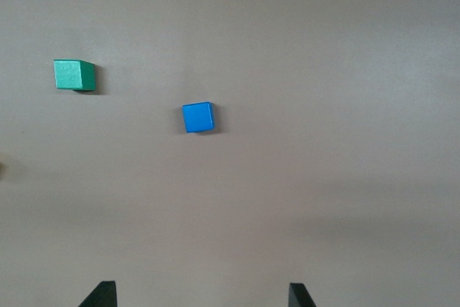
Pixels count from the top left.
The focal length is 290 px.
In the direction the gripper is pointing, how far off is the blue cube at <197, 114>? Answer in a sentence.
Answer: I'd say 0.383 m.
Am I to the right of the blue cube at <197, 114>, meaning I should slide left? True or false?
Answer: True
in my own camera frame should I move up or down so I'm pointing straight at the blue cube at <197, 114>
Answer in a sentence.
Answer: The gripper should go up.
